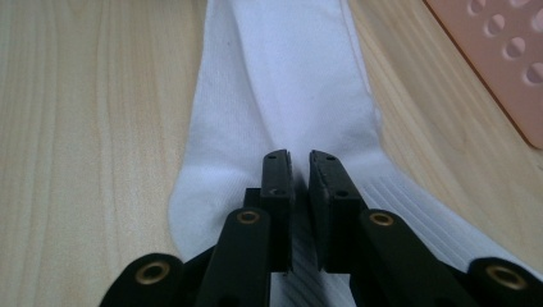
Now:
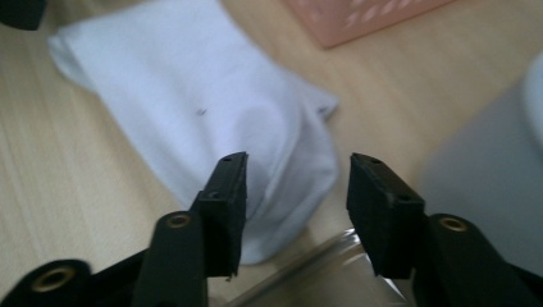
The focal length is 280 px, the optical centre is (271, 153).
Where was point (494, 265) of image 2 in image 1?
on the gripper
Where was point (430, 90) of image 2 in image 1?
out of view
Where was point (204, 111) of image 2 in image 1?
hidden
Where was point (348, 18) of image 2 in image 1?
out of view
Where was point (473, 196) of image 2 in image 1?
out of view
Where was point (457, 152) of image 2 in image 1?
out of view
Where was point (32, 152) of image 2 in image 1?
[136, 225]
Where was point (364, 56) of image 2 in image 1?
out of view
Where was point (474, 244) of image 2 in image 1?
on the gripper
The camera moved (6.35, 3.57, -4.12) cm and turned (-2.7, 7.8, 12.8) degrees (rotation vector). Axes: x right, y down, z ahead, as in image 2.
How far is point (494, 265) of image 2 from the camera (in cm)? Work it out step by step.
Same point in image 1: it moves with the camera, so can't triangulate
Estimated depth ≈ 5.4 cm
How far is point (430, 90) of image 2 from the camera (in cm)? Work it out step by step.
Same point in image 1: out of view, so can't triangulate
Estimated depth ≈ 17.6 cm
